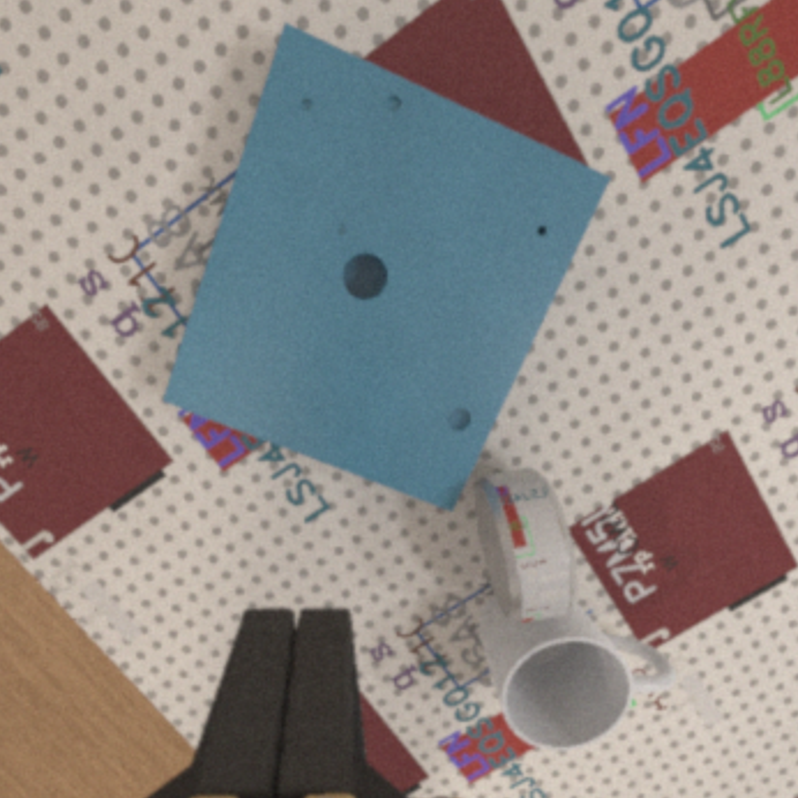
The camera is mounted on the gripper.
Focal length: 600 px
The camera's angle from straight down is 11 deg.
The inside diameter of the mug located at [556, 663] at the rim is 6.9 cm.
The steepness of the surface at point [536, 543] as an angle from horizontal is 26 deg.
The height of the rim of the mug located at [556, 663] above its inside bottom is 7.2 cm.
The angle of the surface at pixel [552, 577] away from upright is 89 deg.
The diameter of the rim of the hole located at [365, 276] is 2.3 cm.
